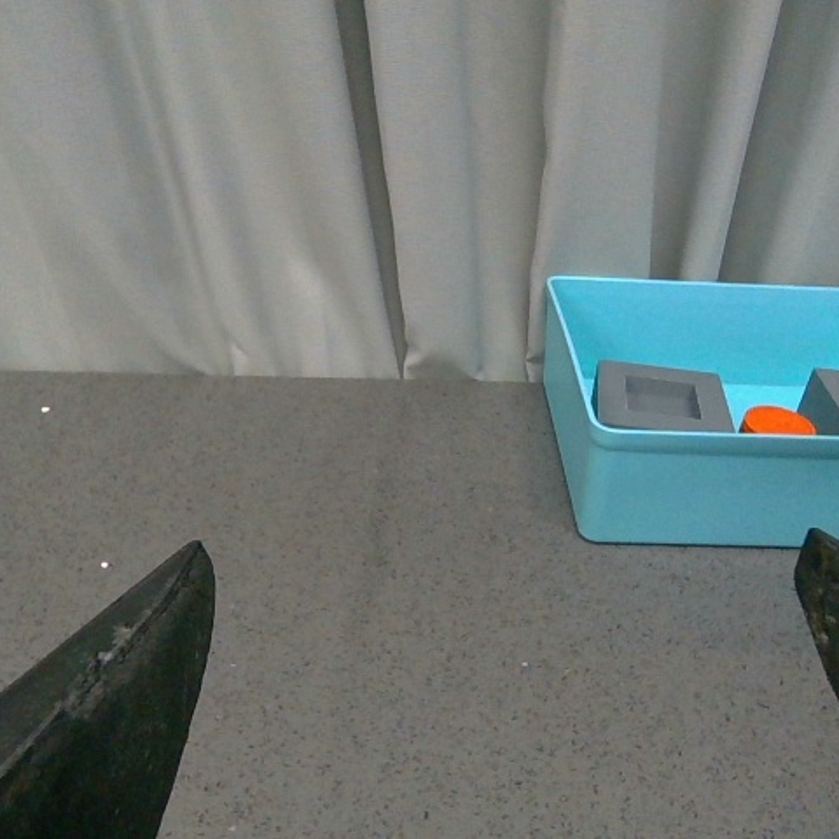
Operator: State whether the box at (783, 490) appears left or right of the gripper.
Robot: Right.
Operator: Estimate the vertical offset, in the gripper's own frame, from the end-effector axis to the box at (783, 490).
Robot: 19.1 cm down.
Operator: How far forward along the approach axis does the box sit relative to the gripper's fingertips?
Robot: About 29.0 cm.
